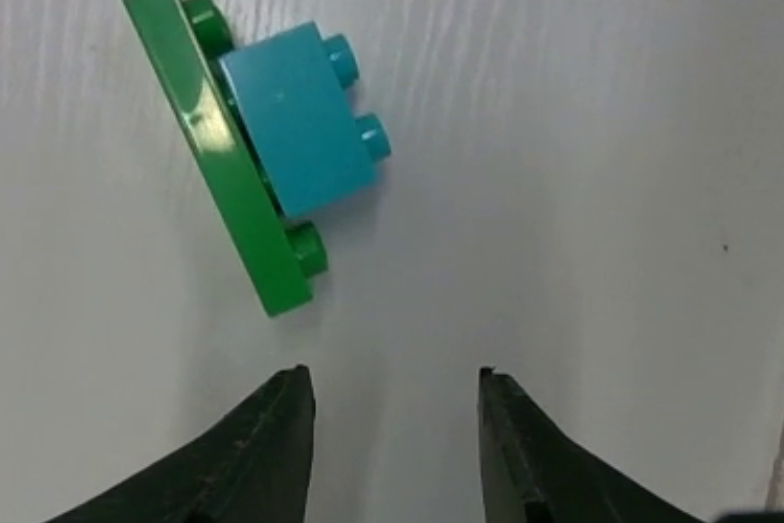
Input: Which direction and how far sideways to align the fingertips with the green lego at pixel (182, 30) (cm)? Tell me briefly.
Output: About 3.7cm to the left.
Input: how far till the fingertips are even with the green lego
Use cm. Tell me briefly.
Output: 4.8cm or so.
